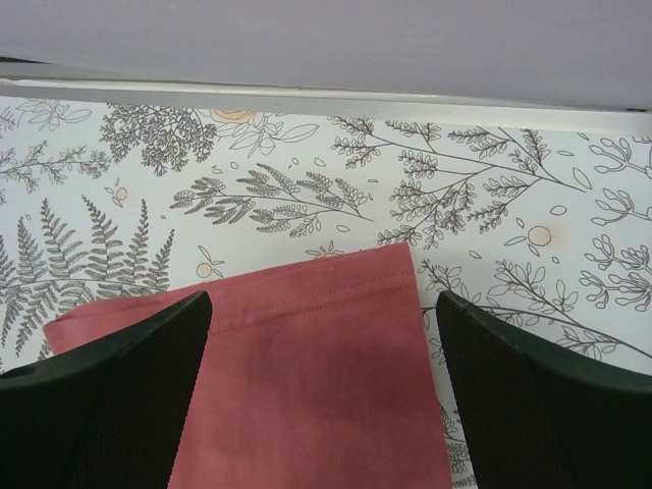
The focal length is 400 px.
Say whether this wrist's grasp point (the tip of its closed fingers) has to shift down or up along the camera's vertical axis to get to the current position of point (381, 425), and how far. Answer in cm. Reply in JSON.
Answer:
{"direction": "down", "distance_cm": 5.6}

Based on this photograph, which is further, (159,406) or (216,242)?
(216,242)

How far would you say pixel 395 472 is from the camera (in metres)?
0.166

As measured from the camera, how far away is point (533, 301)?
0.166m

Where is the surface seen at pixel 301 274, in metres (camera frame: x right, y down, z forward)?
(-0.012, 0.012, 0.193)

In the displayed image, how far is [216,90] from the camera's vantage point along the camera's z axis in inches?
9.13

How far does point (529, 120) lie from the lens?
18.3cm

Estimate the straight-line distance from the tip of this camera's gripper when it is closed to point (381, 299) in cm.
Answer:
4.1

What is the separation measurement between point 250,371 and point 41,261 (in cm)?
14.9

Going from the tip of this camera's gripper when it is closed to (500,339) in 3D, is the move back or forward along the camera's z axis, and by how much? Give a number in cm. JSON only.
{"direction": "back", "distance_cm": 5.3}

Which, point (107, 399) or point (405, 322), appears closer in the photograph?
point (107, 399)

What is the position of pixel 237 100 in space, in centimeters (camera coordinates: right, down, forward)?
(-5.0, -8.4, 22.6)

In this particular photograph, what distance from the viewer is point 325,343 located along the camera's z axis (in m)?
0.184

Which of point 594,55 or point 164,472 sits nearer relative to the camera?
point 164,472

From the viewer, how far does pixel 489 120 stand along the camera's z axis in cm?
18.8

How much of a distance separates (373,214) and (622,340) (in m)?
0.113

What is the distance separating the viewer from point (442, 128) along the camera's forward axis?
19.0 cm

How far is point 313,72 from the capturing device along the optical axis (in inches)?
8.12

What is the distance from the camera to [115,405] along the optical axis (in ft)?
0.273

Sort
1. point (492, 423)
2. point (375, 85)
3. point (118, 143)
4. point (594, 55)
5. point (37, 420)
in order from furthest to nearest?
1. point (118, 143)
2. point (375, 85)
3. point (594, 55)
4. point (492, 423)
5. point (37, 420)

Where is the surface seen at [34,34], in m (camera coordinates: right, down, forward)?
(-0.178, -0.131, 0.241)

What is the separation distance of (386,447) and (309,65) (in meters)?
0.183

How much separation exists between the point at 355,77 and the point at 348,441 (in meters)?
0.173

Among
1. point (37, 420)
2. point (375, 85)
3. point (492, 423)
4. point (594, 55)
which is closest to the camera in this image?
point (37, 420)

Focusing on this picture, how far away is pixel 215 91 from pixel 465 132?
0.142 m

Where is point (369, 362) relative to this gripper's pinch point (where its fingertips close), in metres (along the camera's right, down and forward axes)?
(0.020, 0.031, 0.028)

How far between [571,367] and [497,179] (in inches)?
4.66
